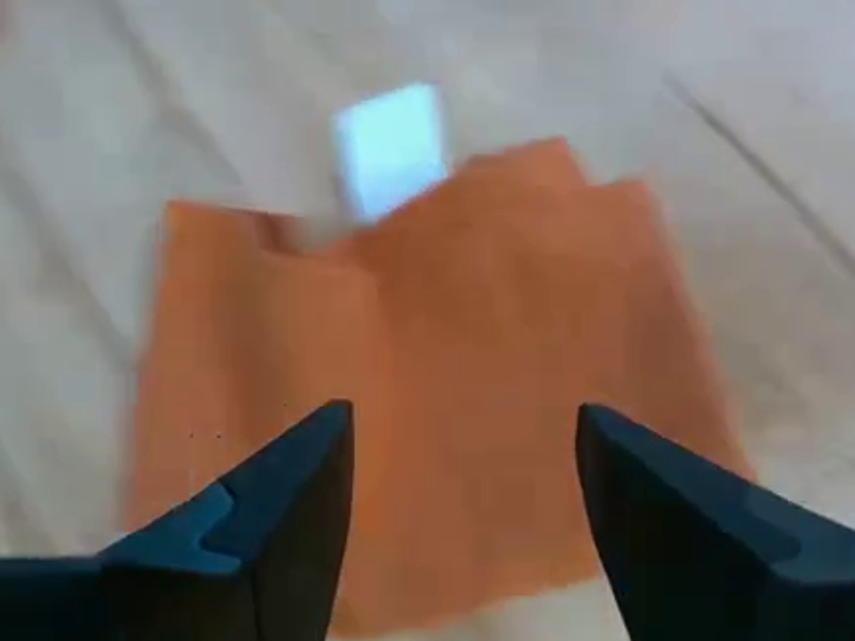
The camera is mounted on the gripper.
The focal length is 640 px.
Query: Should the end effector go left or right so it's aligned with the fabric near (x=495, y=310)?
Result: Hmm, right.
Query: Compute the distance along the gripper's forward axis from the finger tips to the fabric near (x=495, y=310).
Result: 8.9 centimetres along the approach axis.
